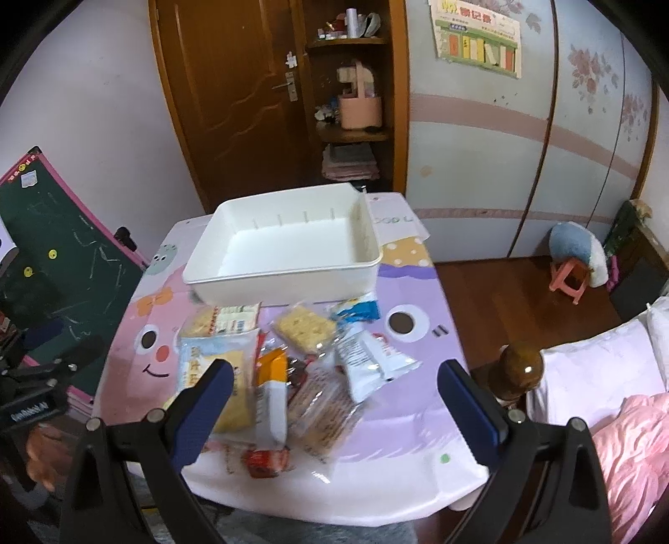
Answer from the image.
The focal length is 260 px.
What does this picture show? Two black gripper arms reach toward a table with a colourful cartoon cloth, where assorted packaged items lie in front of an empty white bin in a bedroom.
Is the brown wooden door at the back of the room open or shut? Shut
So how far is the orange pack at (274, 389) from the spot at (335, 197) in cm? 40.3 cm
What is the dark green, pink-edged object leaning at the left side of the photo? It is a chalkboard with a pink frame.
